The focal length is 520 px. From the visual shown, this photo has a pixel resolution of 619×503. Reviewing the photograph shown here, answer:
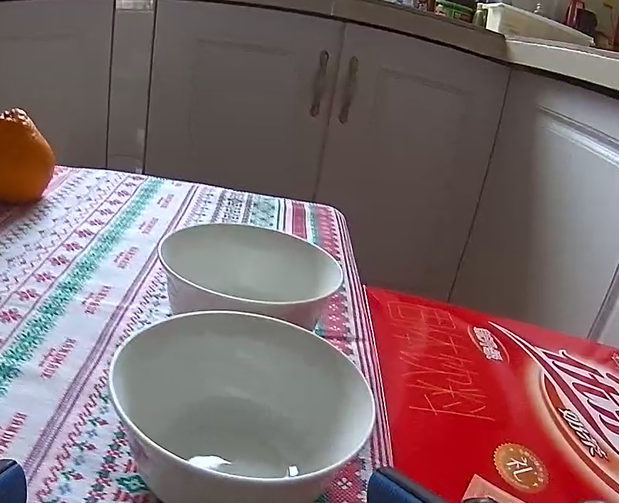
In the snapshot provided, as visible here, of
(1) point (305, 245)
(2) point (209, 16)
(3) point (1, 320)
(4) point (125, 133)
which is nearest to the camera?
(3) point (1, 320)

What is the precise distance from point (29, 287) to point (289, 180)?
33.77 inches

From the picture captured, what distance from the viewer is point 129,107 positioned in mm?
1067

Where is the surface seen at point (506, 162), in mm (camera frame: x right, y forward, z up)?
(427, 1081, 202)

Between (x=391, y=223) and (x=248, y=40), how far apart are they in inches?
19.94

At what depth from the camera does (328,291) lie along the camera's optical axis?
12.14 inches

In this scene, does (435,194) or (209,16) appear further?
(435,194)

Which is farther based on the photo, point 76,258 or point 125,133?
point 125,133

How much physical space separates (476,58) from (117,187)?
2.781ft

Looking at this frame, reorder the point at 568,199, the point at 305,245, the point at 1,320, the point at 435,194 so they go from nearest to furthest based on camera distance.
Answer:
1. the point at 1,320
2. the point at 305,245
3. the point at 568,199
4. the point at 435,194

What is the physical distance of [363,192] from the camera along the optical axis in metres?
1.18

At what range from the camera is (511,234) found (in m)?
1.02

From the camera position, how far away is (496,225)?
1095mm

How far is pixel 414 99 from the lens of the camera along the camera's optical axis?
3.604 feet

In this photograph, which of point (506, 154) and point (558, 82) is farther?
point (506, 154)

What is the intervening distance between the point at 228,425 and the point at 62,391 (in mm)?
91

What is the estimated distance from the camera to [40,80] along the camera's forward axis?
1016 millimetres

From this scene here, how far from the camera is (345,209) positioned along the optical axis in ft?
3.91

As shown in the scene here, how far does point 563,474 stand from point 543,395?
0.264 feet

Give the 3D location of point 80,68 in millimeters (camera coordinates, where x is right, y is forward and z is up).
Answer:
(-464, 1018, 410)

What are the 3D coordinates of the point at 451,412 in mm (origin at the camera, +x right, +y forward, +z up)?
(95, 323, -99)

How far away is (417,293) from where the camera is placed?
50.59 inches

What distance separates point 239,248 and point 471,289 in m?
0.92
